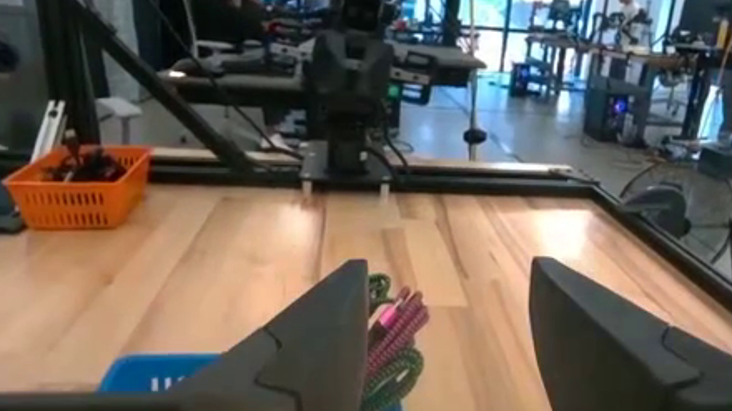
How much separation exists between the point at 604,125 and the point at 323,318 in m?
5.330

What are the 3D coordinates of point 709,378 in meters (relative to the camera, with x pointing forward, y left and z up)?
(0.059, -0.039, -0.020)

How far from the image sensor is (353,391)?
0.286 ft

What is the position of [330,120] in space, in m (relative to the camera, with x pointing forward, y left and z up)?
(0.741, 0.048, 0.116)

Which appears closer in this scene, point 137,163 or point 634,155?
point 137,163

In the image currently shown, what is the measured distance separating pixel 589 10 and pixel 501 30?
33.11 inches

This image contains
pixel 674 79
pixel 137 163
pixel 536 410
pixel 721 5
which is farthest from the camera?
pixel 674 79

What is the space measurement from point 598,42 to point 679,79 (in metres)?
0.815

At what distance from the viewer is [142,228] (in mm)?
607

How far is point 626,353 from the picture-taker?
68mm

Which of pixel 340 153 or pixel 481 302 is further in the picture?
pixel 340 153

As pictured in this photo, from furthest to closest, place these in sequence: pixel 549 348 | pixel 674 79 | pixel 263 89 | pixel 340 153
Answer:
pixel 674 79 > pixel 263 89 > pixel 340 153 > pixel 549 348

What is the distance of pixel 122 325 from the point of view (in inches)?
17.10

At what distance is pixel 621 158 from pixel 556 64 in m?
1.248

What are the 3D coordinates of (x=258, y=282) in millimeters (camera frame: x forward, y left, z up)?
(507, 98, -70)

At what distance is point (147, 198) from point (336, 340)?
677 mm

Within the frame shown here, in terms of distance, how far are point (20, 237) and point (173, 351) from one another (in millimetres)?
280

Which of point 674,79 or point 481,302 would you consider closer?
point 481,302

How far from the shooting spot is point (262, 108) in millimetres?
1289

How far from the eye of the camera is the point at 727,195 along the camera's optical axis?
91.00 inches

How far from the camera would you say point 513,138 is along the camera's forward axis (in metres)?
4.726

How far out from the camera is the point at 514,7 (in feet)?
16.374

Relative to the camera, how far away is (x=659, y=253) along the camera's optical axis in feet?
2.000
